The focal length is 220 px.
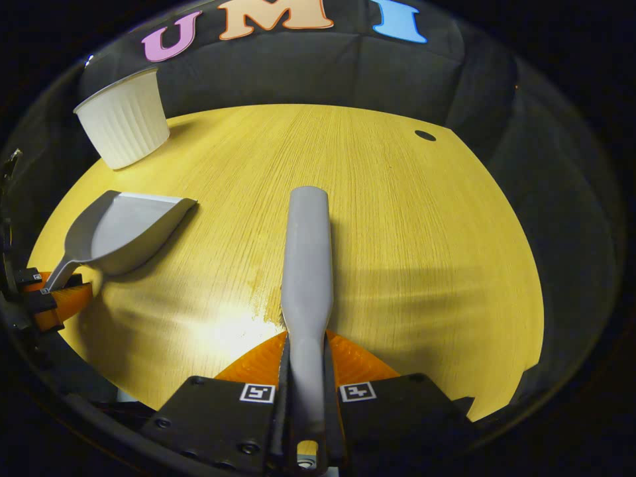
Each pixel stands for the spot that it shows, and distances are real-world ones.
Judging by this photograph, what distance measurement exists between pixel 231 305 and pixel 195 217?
120 mm

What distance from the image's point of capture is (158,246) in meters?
0.173

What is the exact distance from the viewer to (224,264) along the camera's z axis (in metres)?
0.175

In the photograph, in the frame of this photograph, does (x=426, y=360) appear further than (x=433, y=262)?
No

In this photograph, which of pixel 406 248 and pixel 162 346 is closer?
pixel 162 346

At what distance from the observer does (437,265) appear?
18.5 centimetres

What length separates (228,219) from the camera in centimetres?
20.4

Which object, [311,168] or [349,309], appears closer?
[349,309]

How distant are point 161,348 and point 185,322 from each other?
4.0 cm

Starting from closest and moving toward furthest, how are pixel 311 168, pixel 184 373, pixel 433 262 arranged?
1. pixel 184 373
2. pixel 433 262
3. pixel 311 168

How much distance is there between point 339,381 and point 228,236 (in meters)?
0.170

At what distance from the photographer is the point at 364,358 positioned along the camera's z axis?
0.315ft

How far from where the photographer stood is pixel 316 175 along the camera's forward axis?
0.824 feet

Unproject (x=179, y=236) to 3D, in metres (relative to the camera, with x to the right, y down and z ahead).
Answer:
(-0.144, -0.003, 0.189)

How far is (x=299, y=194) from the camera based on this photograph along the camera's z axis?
15.6 cm

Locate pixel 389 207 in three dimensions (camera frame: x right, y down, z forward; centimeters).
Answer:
(8.1, -3.9, 22.8)

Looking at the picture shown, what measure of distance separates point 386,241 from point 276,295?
11.7 centimetres

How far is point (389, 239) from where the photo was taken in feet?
0.660

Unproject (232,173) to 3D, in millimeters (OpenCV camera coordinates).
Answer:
(-110, -96, 248)

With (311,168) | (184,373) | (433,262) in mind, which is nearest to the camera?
(184,373)

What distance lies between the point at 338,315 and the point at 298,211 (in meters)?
0.094

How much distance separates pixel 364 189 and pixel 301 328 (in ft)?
0.636

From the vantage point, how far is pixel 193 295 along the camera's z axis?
0.155m
